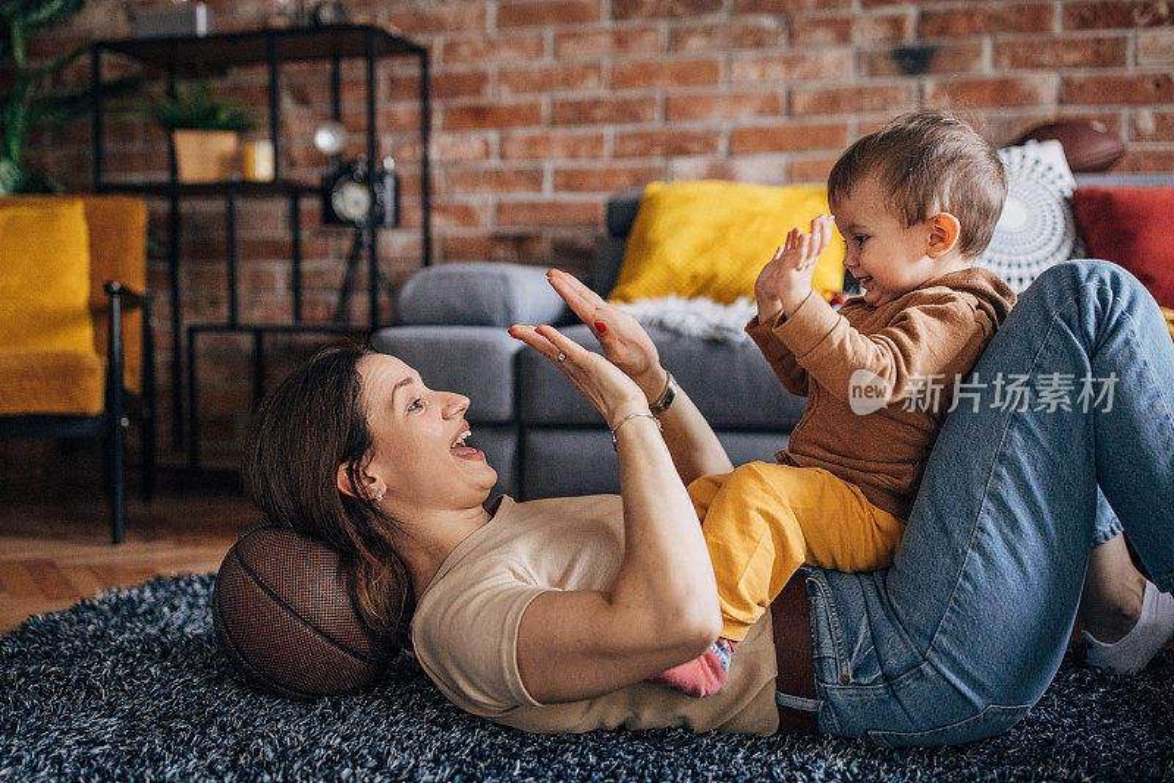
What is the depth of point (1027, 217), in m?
2.146
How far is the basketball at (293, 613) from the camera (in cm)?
111.8
